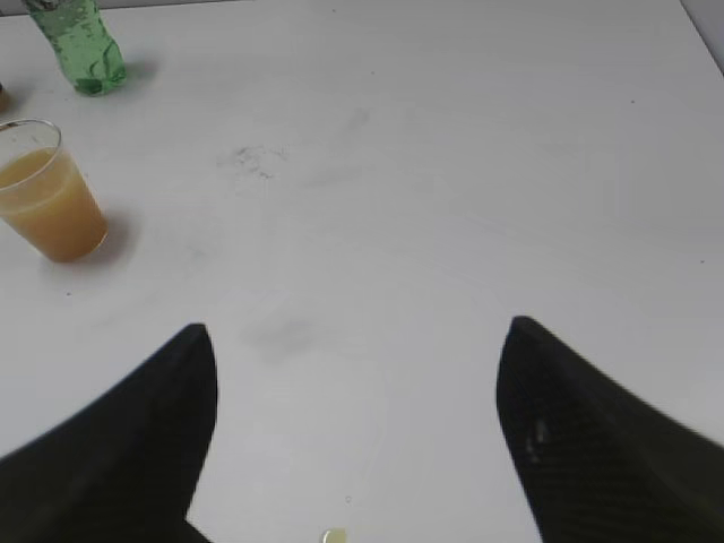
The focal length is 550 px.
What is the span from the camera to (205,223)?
0.45 meters

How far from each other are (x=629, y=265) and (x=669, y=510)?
357 mm

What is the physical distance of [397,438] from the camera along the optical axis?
328 millimetres

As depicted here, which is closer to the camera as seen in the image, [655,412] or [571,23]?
[655,412]

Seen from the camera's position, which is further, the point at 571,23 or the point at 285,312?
the point at 571,23

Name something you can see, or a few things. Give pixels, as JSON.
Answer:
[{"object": "small pale drop", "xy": [334, 536]}]

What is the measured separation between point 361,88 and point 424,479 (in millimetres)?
364

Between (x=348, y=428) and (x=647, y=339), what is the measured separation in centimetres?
19.5

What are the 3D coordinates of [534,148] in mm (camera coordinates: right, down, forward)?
(142, -85, 465)

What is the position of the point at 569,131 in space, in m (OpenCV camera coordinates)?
(0.174, -0.101, 0.473)

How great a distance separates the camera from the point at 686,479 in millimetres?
66

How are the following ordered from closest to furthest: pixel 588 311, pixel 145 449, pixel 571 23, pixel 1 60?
1. pixel 145 449
2. pixel 588 311
3. pixel 571 23
4. pixel 1 60

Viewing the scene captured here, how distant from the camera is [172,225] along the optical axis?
0.45 m

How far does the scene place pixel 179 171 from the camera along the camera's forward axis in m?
0.49

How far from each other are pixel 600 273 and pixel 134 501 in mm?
363

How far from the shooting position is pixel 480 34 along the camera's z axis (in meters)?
0.57

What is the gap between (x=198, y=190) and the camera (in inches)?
18.53

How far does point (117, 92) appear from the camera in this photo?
57.2 cm
